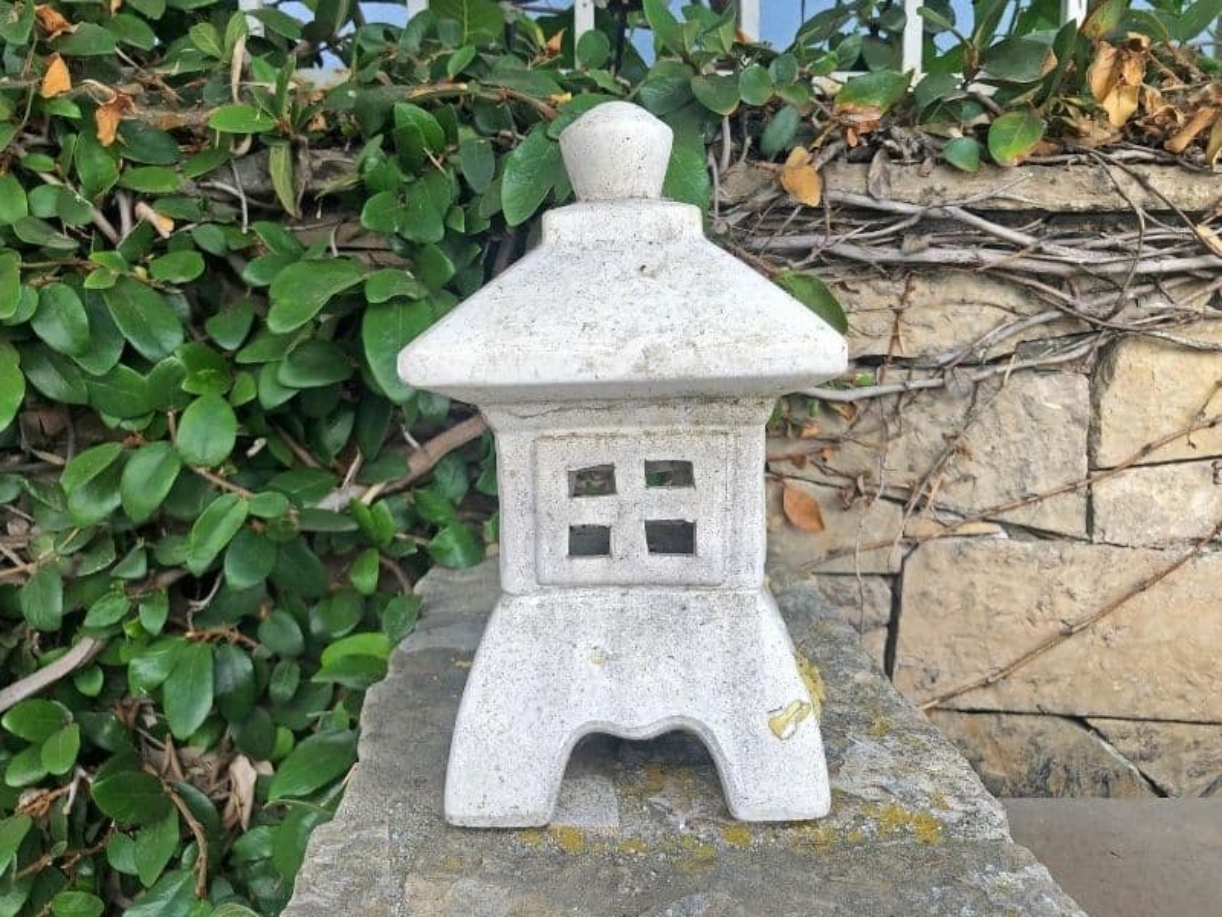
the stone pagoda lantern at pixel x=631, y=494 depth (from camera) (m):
0.679
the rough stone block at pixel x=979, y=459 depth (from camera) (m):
1.117
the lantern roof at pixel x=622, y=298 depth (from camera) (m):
0.612
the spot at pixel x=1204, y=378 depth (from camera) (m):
1.092
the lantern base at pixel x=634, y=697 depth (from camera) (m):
0.685
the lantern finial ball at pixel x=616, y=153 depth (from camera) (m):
0.660
